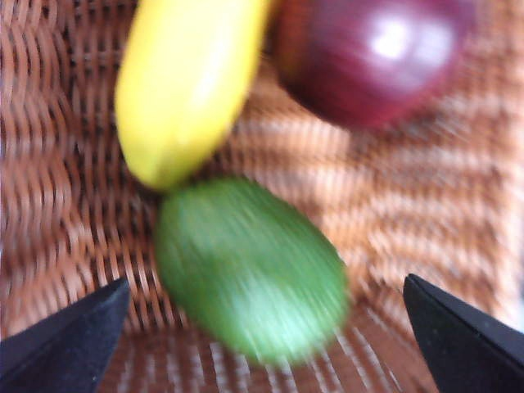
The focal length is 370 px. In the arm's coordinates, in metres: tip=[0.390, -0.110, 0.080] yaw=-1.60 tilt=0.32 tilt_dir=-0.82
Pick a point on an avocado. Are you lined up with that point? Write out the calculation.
Avocado: at (250, 269)
Going straight down, the gripper lands at: (271, 286)
Gap right in the image ≈ -0.007 m
Gap up in the image ≈ 0.008 m
Image right, in the arm's axes = (cos(yaw), sin(yaw)) = (cos(-1.60), sin(-1.60)) = (-0.029, -1.000)
Image up, in the arm's axes = (-sin(yaw), cos(yaw)) = (1.000, -0.029)
Move = gap right × image right + gap up × image up = -0.007 × (-0.029, -1.000) + 0.008 × (1.000, -0.029) = (0.008, 0.007) m
Target = tip + move = (0.390, -0.110) + (0.008, 0.007) = (0.398, -0.103) m
Distance to move = √(0.008² + 0.007²) = 0.011 m
Lined up (within 0.02 m)? 0.011 < 0.02, so yes
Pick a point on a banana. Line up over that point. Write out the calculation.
Banana: at (184, 73)
Going straight down, the gripper lands at: (271, 286)
Gap right in the image ≈ -0.025 m
Gap up in the image ≈ 0.068 m
Image right, in the arm's axes = (cos(yaw), sin(yaw)) = (cos(-1.60), sin(-1.60)) = (-0.029, -1.000)
Image up, in the arm's axes = (-sin(yaw), cos(yaw)) = (1.000, -0.029)
Move = gap right × image right + gap up × image up = -0.025 × (-0.029, -1.000) + 0.068 × (1.000, -0.029) = (0.069, 0.023) m
Target = tip + move = (0.390, -0.110) + (0.069, 0.023) = (0.459, -0.087) m
Distance to move = √(0.069² + 0.023²) = 0.073 m
Lined up to begin with (within 0.02 m)? 0.073 ≥ 0.02, so no
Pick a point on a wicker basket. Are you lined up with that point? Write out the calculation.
Wicker basket: at (408, 188)
Going straight down, the gripper lands at: (271, 286)
Gap right in the image ≈ 0.072 m
Gap up in the image ≈ 0.026 m
Image right, in the arm's axes = (cos(yaw), sin(yaw)) = (cos(-1.60), sin(-1.60)) = (-0.029, -1.000)
Image up, in the arm's axes = (-sin(yaw), cos(yaw)) = (1.000, -0.029)
Move = gap right × image right + gap up × image up = 0.072 × (-0.029, -1.000) + 0.026 × (1.000, -0.029) = (0.024, -0.073) m
Target = tip + move = (0.390, -0.110) + (0.024, -0.073) = (0.414, -0.183) m
Distance to move = √(0.024² + (-0.073)²) = 0.077 m
Lined up (within 0.02 m)? 0.077 ≥ 0.02, so no
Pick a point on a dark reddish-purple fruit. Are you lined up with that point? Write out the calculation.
Dark reddish-purple fruit: at (372, 53)
Going straight down, the gripper lands at: (271, 286)
Gap right in the image ≈ 0.029 m
Gap up in the image ≈ 0.073 m
Image right, in the arm's axes = (cos(yaw), sin(yaw)) = (cos(-1.60), sin(-1.60)) = (-0.029, -1.000)
Image up, in the arm's axes = (-sin(yaw), cos(yaw)) = (1.000, -0.029)
Move = gap right × image right + gap up × image up = 0.029 × (-0.029, -1.000) + 0.073 × (1.000, -0.029) = (0.072, -0.031) m
Target = tip + move = (0.390, -0.110) + (0.072, -0.031) = (0.462, -0.141) m
Distance to move = √(0.072² + (-0.031)²) = 0.078 m
Lined up (within 0.02 m)? 0.078 ≥ 0.02, so no
